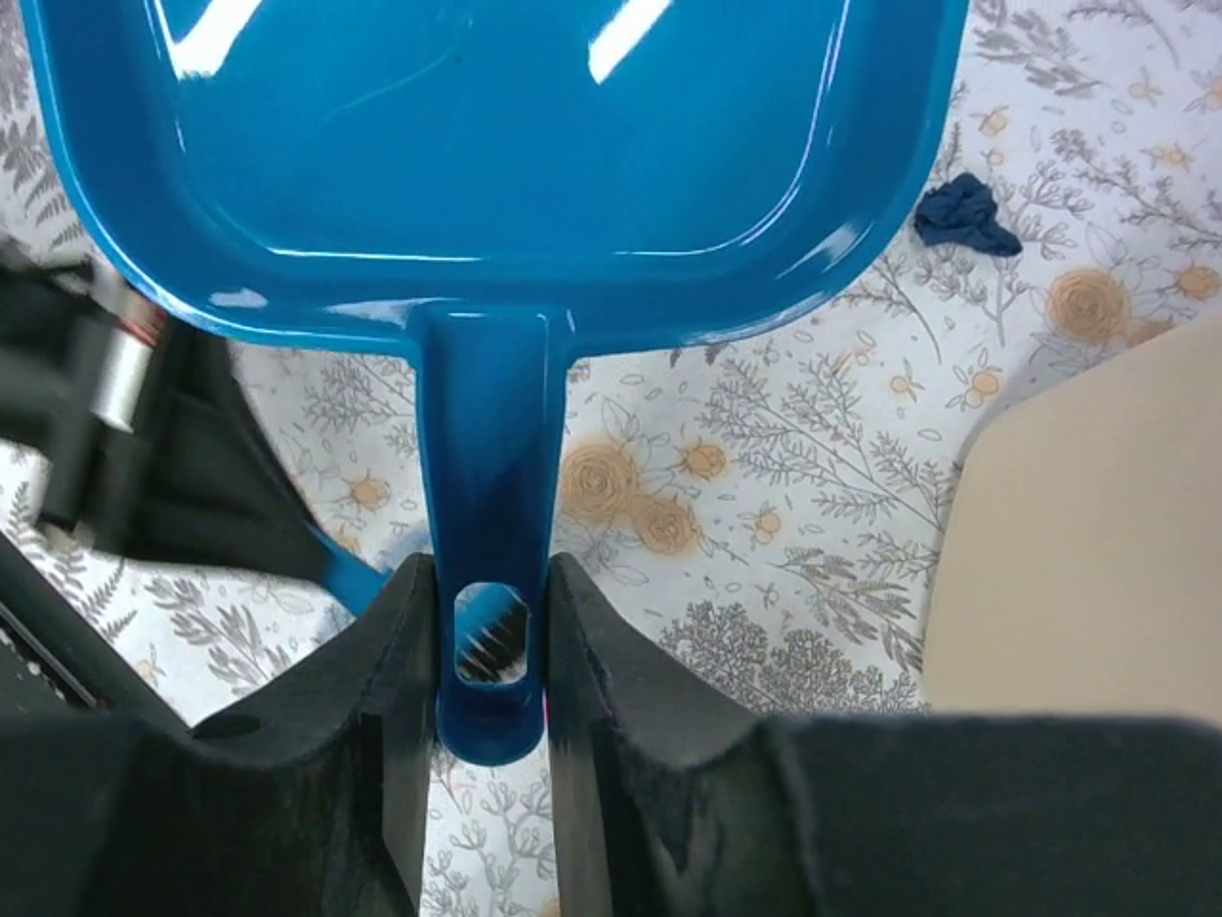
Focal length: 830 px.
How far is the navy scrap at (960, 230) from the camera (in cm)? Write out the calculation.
Actual span: about 3.5 cm
Edges: (934, 245), (997, 209)
Span in the image = sqrt((997 - 934)^2 + (245 - 209)^2) = 73 px
Depth = focal length * actual span / span in the image = 830 * 3.5 / 73 = 39.8 cm
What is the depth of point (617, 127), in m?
0.116
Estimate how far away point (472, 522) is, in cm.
12.1
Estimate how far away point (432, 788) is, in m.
0.414
